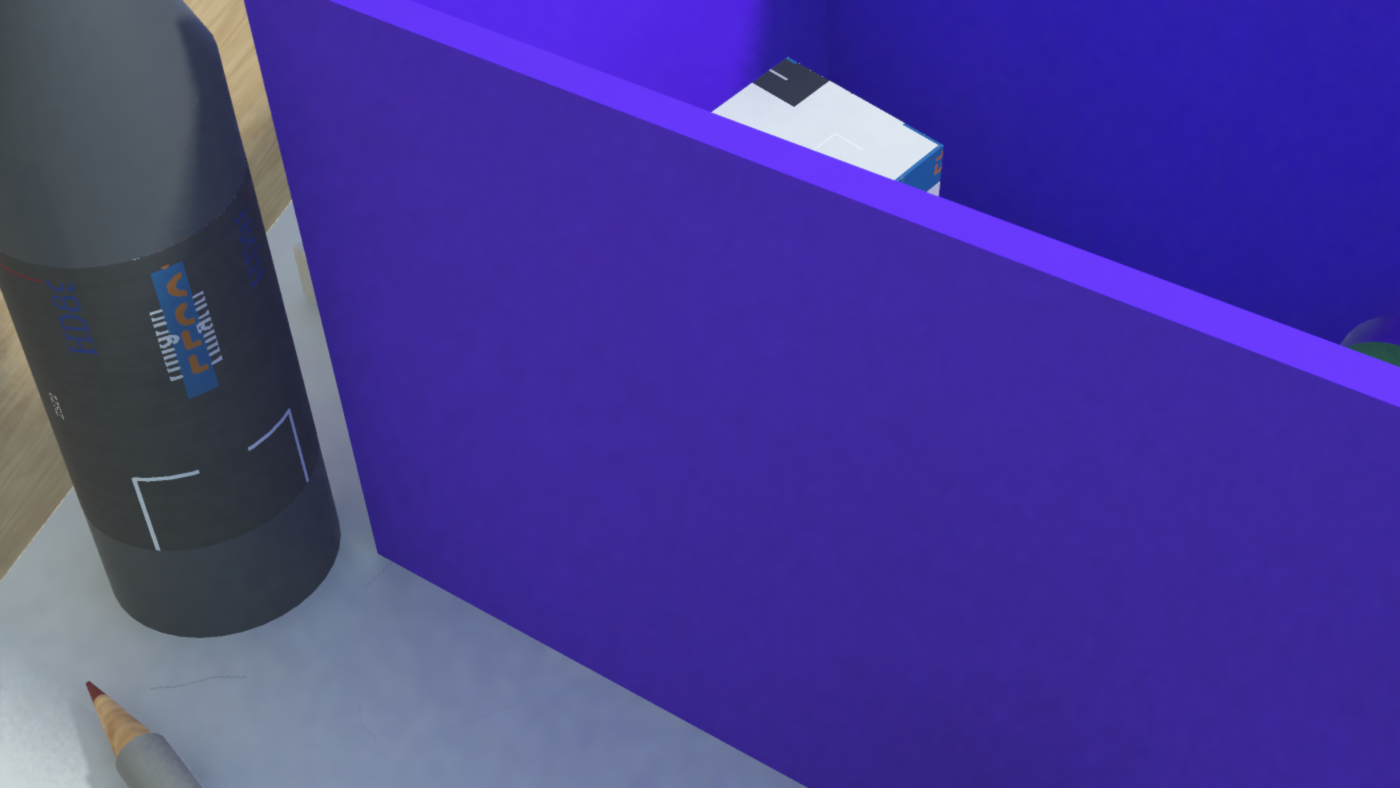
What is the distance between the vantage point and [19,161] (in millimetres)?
548

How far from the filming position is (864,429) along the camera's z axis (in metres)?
0.500

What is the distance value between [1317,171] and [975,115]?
13.0 centimetres

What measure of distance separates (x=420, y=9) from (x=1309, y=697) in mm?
265

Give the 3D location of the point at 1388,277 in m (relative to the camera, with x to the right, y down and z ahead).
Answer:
(0.226, -0.038, 0.697)

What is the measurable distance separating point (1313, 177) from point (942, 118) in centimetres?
14.3

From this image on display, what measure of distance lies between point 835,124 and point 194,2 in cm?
66.1

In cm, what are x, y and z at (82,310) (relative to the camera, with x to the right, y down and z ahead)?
(-16.9, -2.3, 58.1)

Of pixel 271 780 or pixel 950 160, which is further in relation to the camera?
pixel 950 160

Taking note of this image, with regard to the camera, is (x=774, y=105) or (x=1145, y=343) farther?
(x=774, y=105)

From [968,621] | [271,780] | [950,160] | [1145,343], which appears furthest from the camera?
[950,160]

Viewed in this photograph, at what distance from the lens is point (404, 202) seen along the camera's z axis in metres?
0.563

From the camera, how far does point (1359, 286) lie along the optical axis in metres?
0.706

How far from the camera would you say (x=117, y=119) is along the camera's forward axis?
1.798 ft

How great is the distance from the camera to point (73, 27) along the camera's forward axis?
21.19 inches

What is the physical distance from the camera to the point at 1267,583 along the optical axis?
0.447 meters

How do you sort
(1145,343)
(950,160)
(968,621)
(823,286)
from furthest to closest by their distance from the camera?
(950,160), (968,621), (823,286), (1145,343)

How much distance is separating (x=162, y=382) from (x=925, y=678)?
230 mm

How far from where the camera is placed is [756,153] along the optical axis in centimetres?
47.1

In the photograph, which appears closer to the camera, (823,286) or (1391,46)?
(823,286)

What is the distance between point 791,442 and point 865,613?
0.054 meters

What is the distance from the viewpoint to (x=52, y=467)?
1163 mm

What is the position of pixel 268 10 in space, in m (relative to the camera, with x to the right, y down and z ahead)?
(-0.112, -0.099, 0.550)
